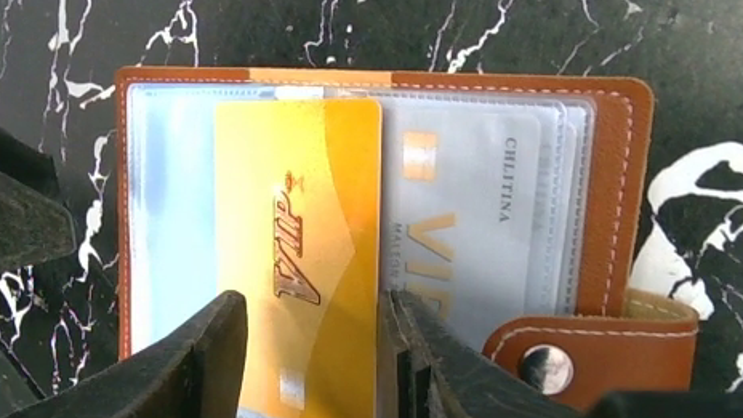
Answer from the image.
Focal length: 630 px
How far to the side of the end effector does the silver credit card located at (473, 226) lie? Give it in inches.
=> right 1.4 in
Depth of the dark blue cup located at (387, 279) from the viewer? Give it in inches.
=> dark blue cup not visible
Point to the gold VIP credit card.
=> (305, 263)
